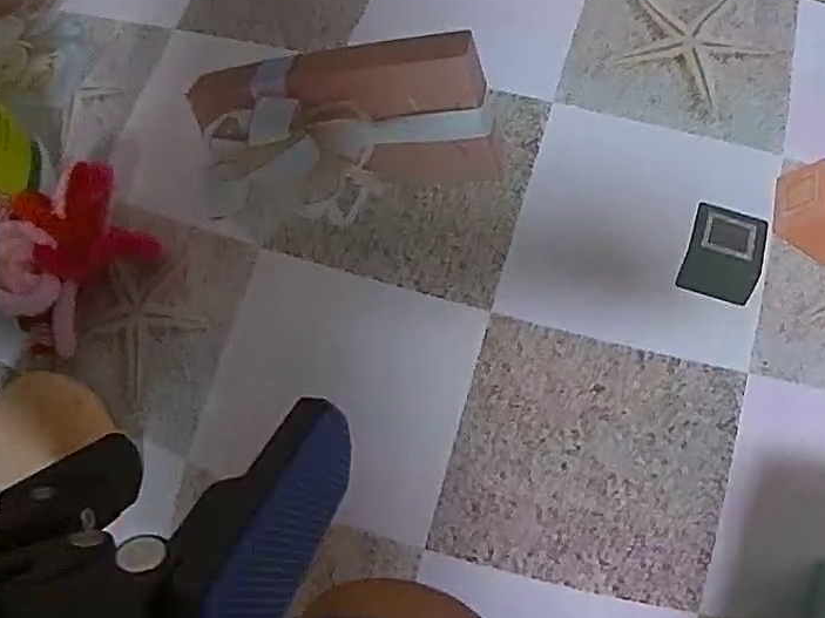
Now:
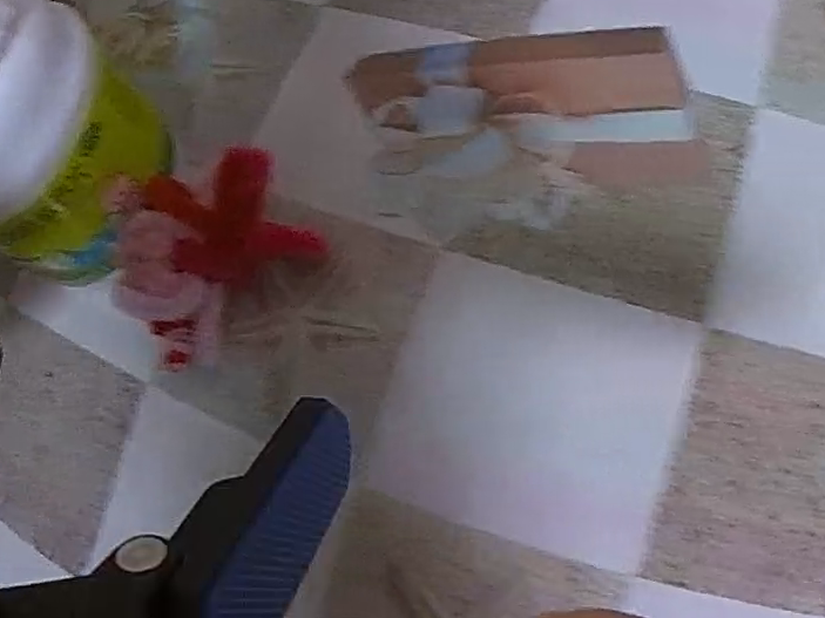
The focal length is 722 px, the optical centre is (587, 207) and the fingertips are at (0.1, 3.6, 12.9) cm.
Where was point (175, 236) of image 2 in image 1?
[34, 242]
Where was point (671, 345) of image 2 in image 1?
[462, 332]
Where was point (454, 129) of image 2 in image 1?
[274, 137]
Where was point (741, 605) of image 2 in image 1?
[527, 580]
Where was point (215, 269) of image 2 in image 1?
[67, 270]
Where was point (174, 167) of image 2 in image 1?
[40, 181]
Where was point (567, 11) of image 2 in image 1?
[383, 21]
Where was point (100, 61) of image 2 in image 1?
out of view
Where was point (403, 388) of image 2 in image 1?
[225, 375]
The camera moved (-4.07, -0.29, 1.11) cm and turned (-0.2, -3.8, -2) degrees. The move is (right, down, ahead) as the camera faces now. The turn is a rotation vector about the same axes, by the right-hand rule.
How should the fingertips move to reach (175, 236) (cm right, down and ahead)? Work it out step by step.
In image 1: (34, 242)
Lens distortion: too large to triangulate
Depth: about 14.6 cm
Right of the camera: about -9.4 cm
Down from the camera: about 0.6 cm
From the fingertips = (right, down, depth) - fingertips = (-9.4, 0.6, 14.6) - (0.1, 3.6, 12.9) = (-9.5, -3.0, 1.7) cm
Between the fingers? no
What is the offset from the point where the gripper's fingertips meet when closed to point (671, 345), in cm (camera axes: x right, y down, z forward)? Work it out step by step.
In image 1: (462, 332)
Lens distortion: small
Without the rotation = (462, 332) rotated by (0.2, 3.8, 2) degrees = (507, 325)
Parallax in x = 507 - 671 = -164 px
Pixels from centre = 507 - 587 = -80 px
Depth = (focal length * move right - pixels from centre * move ahead) / parallax = (722 * (-4.07) - (-80) * 1.11) / (-164) = (-2938.54 - (-88.8)) / (-164) = -2849.74 / (-164) = 17.4 cm
Right of the camera = (x - centre x) * depth / focal length = (671 - 587) * 17.4 / 722 = 2.0 cm
Down from the camera = (y - centre y) * depth / focal length = (345 - 207) * 17.4 / 722 = 3.3 cm
From the fingertips = (right, down, depth) - fingertips = (2.0, 3.3, 17.4) - (0.1, 3.6, 12.9) = (1.9, -0.3, 4.5) cm
Between the fingers? no
